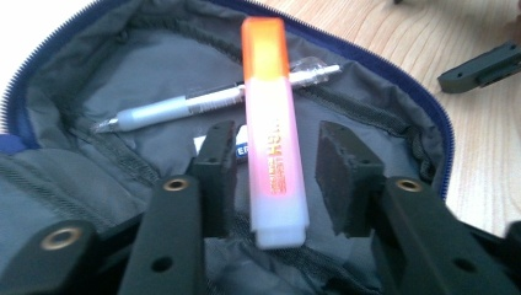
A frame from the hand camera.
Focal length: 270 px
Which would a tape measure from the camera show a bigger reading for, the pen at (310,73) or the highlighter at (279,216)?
the pen

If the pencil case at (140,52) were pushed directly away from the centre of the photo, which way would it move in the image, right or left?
left

